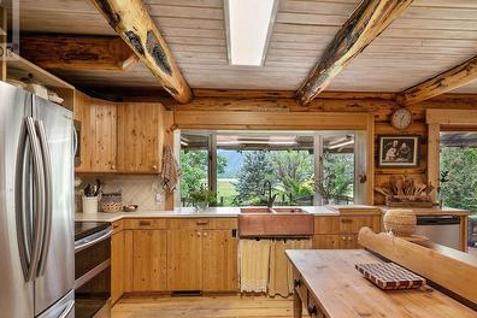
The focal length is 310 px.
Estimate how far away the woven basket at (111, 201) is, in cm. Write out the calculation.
Edges: (99, 202), (122, 202)
Real size ≈ 27.7 cm
Size in the image = 122 - 99 = 23 px
Depth = focal length · real size / size in the image = 310 · 27.7 / 23 = 373.3 cm
